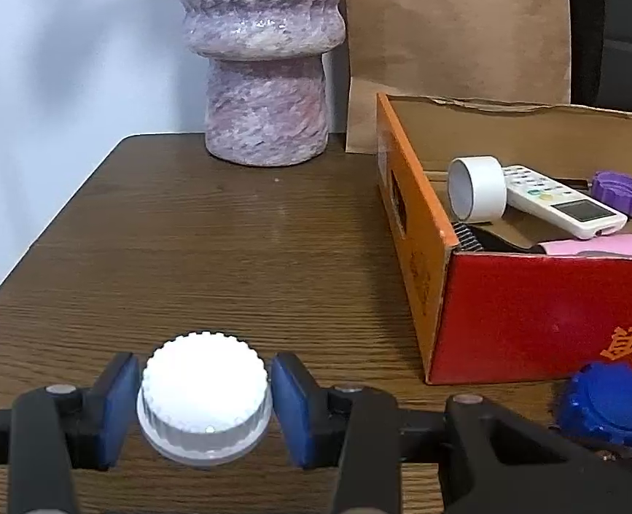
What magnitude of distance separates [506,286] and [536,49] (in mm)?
310

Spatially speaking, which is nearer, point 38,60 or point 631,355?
point 631,355

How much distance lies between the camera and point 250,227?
36.5cm

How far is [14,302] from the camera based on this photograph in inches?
11.06

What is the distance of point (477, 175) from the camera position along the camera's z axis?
342 millimetres

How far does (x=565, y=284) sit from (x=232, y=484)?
155mm

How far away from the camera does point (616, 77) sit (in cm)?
39.8

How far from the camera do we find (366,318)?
0.285 metres

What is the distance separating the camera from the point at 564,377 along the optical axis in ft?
0.792

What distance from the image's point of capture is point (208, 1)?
367 mm

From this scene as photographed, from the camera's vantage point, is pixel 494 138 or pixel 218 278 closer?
pixel 218 278

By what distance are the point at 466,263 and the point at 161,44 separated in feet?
1.393

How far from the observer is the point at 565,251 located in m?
0.298

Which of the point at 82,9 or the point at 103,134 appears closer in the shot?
the point at 82,9

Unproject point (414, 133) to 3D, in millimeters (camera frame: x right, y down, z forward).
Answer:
(78, -94, 412)

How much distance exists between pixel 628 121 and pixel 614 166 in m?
0.042

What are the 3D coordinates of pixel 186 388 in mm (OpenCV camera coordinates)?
(-34, 35, 139)
